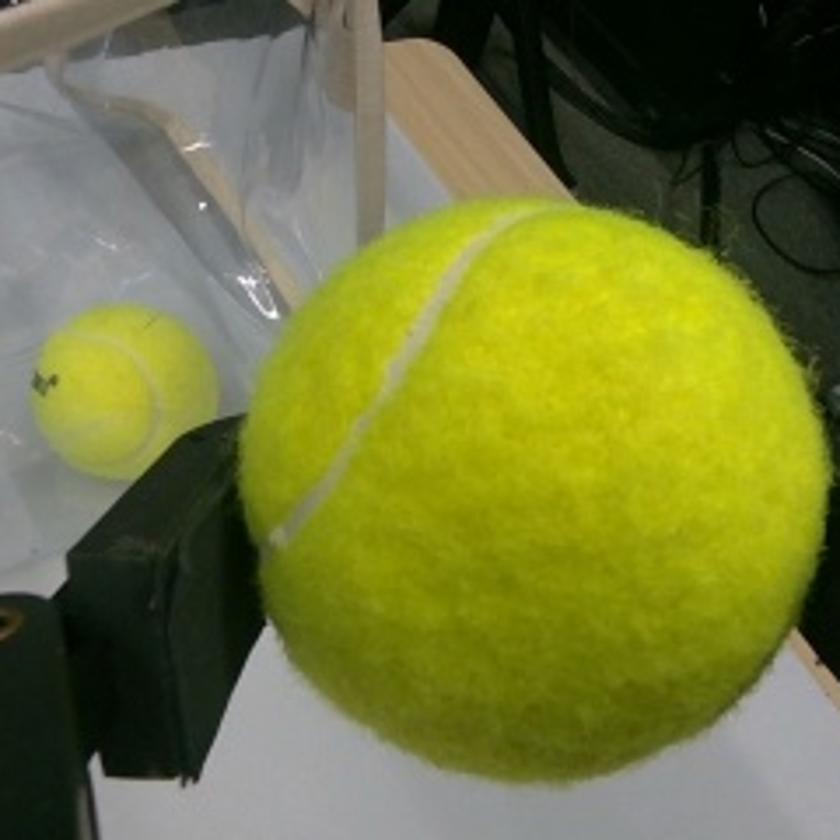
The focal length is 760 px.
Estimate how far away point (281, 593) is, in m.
0.076
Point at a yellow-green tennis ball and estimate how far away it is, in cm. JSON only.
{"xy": [533, 477], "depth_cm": 6.5}
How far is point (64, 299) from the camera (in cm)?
34.6
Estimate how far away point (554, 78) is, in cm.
157.1
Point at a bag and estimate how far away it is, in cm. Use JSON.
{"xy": [85, 152], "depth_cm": 39.0}
